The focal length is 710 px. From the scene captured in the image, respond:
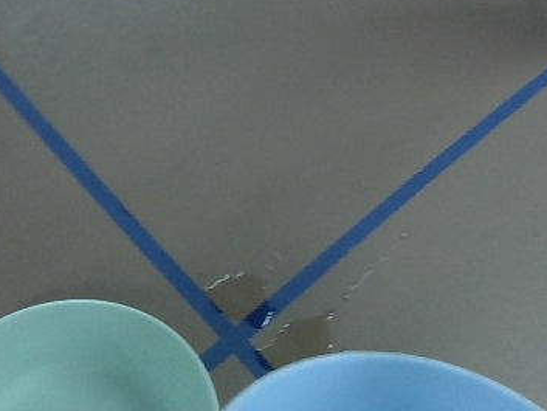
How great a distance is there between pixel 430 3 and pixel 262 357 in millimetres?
307

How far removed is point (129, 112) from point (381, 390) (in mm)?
302

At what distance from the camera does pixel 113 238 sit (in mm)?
387

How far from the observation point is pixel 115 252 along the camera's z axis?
0.38 m

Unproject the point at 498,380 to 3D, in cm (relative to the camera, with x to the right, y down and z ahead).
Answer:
(12.1, 9.5, 37.9)

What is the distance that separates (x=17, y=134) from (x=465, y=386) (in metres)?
0.32

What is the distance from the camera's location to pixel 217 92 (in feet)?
1.49

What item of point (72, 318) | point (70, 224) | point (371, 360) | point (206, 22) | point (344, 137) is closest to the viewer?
point (371, 360)

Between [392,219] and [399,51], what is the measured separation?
13.9cm

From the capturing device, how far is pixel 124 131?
1.395 ft

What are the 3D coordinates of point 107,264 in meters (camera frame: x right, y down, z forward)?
(-0.086, 0.031, 0.379)

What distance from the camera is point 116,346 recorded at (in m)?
0.33

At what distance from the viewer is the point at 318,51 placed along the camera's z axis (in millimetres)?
485

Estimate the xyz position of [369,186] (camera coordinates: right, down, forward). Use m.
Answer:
(0.059, -0.011, 0.432)

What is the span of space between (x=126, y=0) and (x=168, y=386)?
10.69 inches

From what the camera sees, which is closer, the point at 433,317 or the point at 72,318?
the point at 72,318

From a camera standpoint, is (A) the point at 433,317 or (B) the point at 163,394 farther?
(A) the point at 433,317

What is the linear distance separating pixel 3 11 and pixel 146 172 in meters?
0.15

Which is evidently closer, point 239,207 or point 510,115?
point 239,207

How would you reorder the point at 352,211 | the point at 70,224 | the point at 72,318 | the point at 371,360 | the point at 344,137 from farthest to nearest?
1. the point at 344,137
2. the point at 352,211
3. the point at 70,224
4. the point at 72,318
5. the point at 371,360

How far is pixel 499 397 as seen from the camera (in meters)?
0.16

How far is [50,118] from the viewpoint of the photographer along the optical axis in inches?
16.59

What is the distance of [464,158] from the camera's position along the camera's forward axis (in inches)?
17.99
